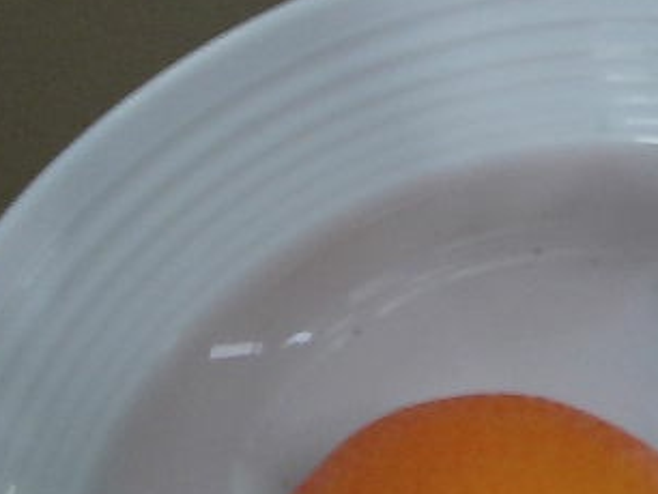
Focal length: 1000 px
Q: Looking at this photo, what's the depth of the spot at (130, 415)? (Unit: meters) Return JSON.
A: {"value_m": 0.145}
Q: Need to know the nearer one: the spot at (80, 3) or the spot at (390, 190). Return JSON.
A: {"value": "spot at (390, 190)"}
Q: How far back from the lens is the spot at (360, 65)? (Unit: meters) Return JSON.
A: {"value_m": 0.127}
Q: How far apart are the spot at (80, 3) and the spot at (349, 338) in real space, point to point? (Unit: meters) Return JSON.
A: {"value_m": 0.069}
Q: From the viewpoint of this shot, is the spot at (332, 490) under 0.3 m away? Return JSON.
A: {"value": true}
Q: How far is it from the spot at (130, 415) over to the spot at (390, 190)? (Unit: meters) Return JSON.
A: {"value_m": 0.048}
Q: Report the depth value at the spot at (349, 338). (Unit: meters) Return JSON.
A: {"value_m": 0.154}
